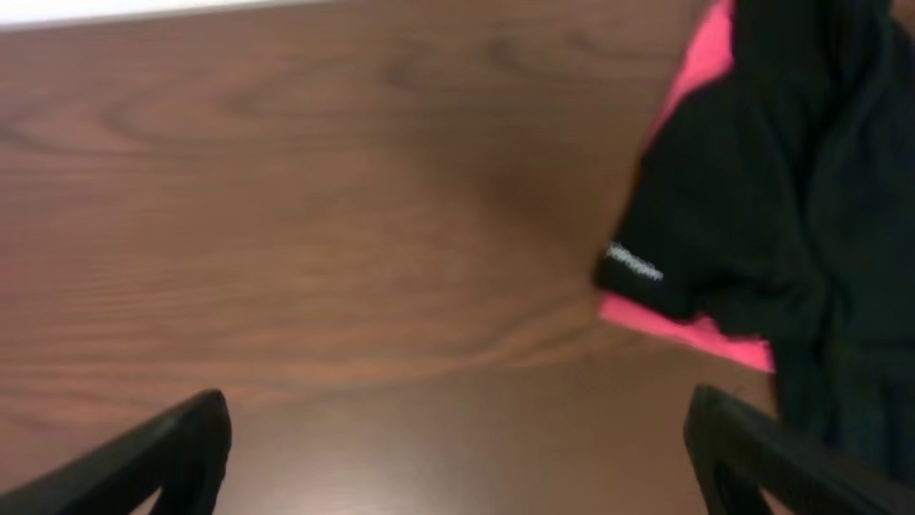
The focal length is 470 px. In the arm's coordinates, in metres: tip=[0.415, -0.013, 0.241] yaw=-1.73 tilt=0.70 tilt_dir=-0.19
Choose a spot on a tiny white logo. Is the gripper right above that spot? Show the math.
Tiny white logo: pixel (618, 252)
Where the gripper would land: (446, 398)
Gap right in the image ~ 0.131 m
Gap up in the image ~ 0.107 m
Image right, in the arm's axes = (cos(yaw), sin(yaw)) = (cos(-1.73), sin(-1.73)) = (-0.159, -0.987)
Image up, in the arm's axes = (-sin(yaw), cos(yaw)) = (0.987, -0.159)
Move = gap right * image right + gap up * image up = 0.131 * (-0.159, -0.987) + 0.107 * (0.987, -0.159) = (0.085, -0.146) m
Goal = tip + move = (0.415, -0.013) + (0.085, -0.146) = (0.500, -0.159) m
Distance to move = sqrt(0.085**2 + (-0.146)**2) = 0.169 m
Lined up (within 0.02 m)? 0.169 >= 0.02, so no
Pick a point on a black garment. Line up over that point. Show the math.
Black garment: pixel (764, 241)
Where the gripper would land: (446, 398)
Gap right in the image ~ 0.246 m
Gap up in the image ~ 0.118 m
Image right, in the arm's axes = (cos(yaw), sin(yaw)) = (cos(-1.73), sin(-1.73)) = (-0.159, -0.987)
Image up, in the arm's axes = (-sin(yaw), cos(yaw)) = (0.987, -0.159)
Move = gap right * image right + gap up * image up = 0.246 * (-0.159, -0.987) + 0.118 * (0.987, -0.159) = (0.077, -0.262) m
Goal = tip + move = (0.415, -0.013) + (0.077, -0.262) = (0.492, -0.275) m
Distance to move = sqrt(0.077**2 + (-0.262)**2) = 0.273 m
Lined up before the move (within 0.02 m)? 0.273 >= 0.02, so no
